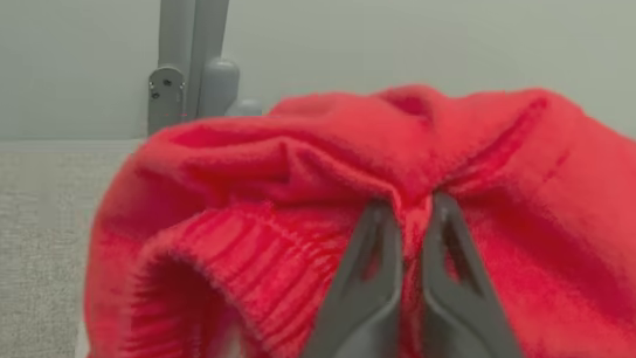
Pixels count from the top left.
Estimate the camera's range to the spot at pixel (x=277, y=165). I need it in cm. about 10.8 centimetres
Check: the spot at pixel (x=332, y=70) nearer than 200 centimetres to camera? yes
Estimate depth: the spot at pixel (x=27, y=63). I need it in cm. about 59.8 centimetres
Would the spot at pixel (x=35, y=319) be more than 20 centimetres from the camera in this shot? yes
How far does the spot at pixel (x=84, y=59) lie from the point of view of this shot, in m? about 0.610 metres
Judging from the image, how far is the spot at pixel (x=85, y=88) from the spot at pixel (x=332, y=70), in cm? about 27.8 centimetres
